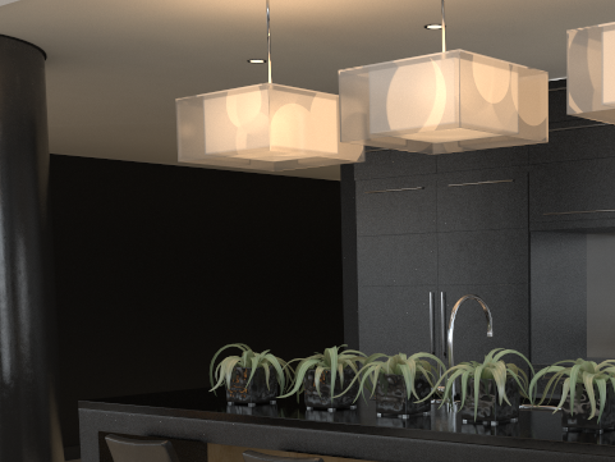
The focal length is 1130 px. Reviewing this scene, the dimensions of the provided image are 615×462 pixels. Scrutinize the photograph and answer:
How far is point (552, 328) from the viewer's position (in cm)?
706

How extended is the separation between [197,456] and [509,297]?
2.67 metres

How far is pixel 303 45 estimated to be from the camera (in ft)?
19.5

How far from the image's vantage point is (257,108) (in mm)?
4493

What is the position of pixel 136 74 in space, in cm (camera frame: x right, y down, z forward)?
(-96, -86, 675)

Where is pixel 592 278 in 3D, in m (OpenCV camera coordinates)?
(1.88, 0.30, 7.35)

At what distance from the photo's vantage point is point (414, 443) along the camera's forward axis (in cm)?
353

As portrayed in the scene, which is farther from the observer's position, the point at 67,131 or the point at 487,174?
the point at 67,131

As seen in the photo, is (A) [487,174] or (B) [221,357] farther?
(B) [221,357]

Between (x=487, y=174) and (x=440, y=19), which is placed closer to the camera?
(x=440, y=19)

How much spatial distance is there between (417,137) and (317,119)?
1.68 feet

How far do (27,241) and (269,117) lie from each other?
1880 mm

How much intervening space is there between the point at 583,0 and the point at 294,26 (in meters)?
1.36

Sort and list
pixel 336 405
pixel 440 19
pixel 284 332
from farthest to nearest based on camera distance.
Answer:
pixel 284 332 → pixel 440 19 → pixel 336 405

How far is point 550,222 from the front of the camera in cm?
681

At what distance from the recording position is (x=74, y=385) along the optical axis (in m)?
10.5

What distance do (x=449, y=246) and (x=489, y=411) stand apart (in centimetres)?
375

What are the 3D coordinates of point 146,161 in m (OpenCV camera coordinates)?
(-1.51, -0.63, 11.19)

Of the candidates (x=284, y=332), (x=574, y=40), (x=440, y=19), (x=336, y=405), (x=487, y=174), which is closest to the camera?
(x=574, y=40)

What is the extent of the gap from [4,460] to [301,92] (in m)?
2.42

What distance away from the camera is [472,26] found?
5.48 m

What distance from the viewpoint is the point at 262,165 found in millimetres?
5153

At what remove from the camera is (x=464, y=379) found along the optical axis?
3.63 m
